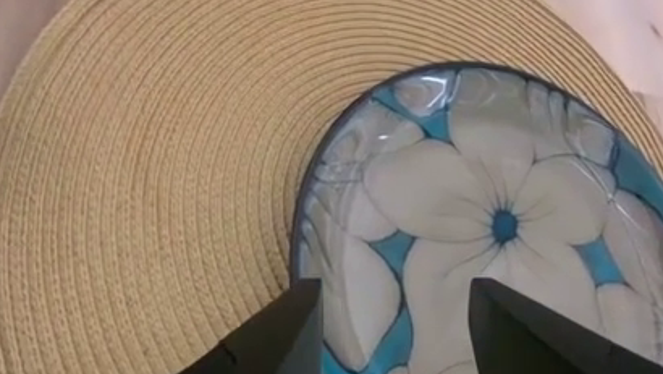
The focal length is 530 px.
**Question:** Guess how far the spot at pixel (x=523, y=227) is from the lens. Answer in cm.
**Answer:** 25.2 cm

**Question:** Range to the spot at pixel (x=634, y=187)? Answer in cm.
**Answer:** 27.1 cm

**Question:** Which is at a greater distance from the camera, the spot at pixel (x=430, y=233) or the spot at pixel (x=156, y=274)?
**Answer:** the spot at pixel (x=430, y=233)

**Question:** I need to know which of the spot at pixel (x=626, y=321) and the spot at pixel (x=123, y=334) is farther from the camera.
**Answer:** the spot at pixel (x=626, y=321)

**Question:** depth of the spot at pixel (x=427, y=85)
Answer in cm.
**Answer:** 25.0 cm

